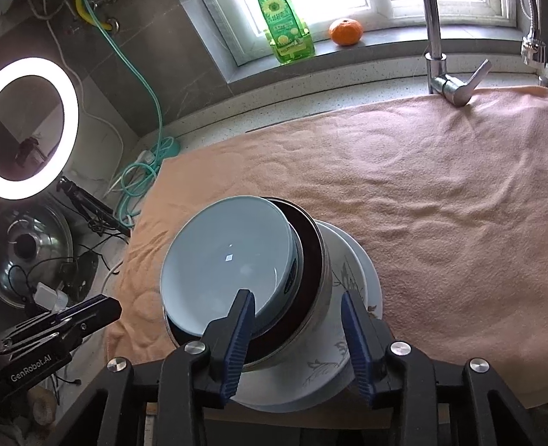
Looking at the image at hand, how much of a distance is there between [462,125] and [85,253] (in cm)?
83.6

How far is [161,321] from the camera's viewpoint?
33.4 cm

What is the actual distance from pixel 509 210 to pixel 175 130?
77.2cm

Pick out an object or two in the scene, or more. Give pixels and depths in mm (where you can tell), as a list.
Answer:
- dark-lined bowl (311, 255): 178 mm
- peach towel (449, 207): 257 mm
- chrome faucet (431, 10)
- pale blue bowl (225, 259): 199 mm
- ring light (23, 129)
- steel lid (29, 251)

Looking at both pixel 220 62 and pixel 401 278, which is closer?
pixel 401 278

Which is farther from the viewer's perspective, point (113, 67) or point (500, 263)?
point (113, 67)

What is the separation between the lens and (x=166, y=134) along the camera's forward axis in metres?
0.718

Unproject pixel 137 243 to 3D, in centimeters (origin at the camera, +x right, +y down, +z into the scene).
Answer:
(-24.8, 3.6, 44.5)

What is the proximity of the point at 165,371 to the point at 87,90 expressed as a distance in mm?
806

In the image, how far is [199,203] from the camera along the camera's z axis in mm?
431

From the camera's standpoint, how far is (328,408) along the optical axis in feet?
0.680

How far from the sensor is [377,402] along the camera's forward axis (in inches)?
2.40

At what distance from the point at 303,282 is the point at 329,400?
0.137 meters

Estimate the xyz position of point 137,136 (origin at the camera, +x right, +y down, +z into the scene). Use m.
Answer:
(-0.433, -0.269, 0.743)

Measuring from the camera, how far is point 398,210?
283mm

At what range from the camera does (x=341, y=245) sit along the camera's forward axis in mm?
235

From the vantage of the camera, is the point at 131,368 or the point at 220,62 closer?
the point at 131,368

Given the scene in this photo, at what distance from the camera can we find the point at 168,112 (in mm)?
669
